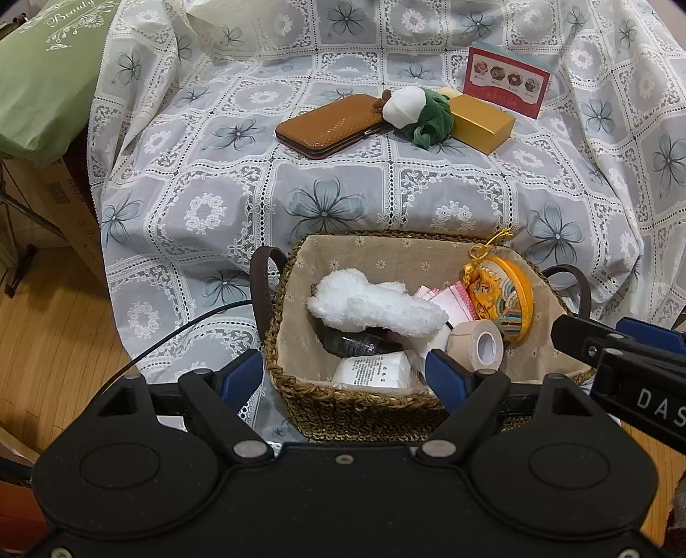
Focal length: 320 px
- Relative to the camera, is the woven basket near (343, 412) nearer than the orange embroidered pouch near (506, 296)? True or false?
- True.
- Relative to the camera, is the brown case near (330, 127) nearer than the pink-edged cloth near (450, 298)? True or false?
- False.
- Relative to the camera, is the beige tape roll near (478, 344) nearer than the red picture box near (506, 82)? True or false?
- True.
- Relative to the camera, is the surface at (268, 317) nearer than the surface at (333, 208)? True or false?
- True.
- Relative to the camera, is the gold box near (482, 122) nearer than the white fluffy plush near (369, 303)? True or false?
- False.
- Relative to the camera, is the white packet near (377, 371) nearer than the surface at (542, 126)? True or false?
- True.
